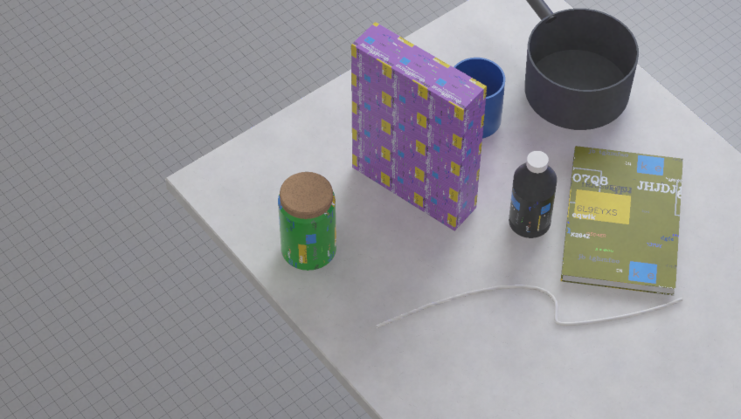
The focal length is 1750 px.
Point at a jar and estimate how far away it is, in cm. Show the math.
Pixel: (307, 221)
Opposite edges: (278, 222), (335, 220)
Span in pixels = sqrt((335 - 278)^2 + (222 - 220)^2) = 57 px
Actual span ≈ 8.0 cm
Distance = focal length * actual span / span in pixels = 1750 * 8.0 / 57 = 245.6 cm
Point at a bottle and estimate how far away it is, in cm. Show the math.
Pixel: (532, 196)
Opposite edges: (512, 191), (554, 197)
Span in pixels = sqrt((554 - 512)^2 + (197 - 191)^2) = 42 px
Actual span ≈ 6.0 cm
Distance = focal length * actual span / span in pixels = 1750 * 6.0 / 42 = 250.0 cm
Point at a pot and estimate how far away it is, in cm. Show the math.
Pixel: (579, 66)
Opposite edges: (580, 129), (582, 9)
Span in pixels = sqrt((582 - 580)^2 + (129 - 9)^2) = 120 px
Actual span ≈ 19.4 cm
Distance = focal length * actual span / span in pixels = 1750 * 19.4 / 120 = 282.9 cm
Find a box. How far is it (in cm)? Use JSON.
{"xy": [416, 125], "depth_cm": 245.7}
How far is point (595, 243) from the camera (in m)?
2.549
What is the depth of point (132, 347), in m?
3.274
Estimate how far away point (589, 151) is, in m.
2.650
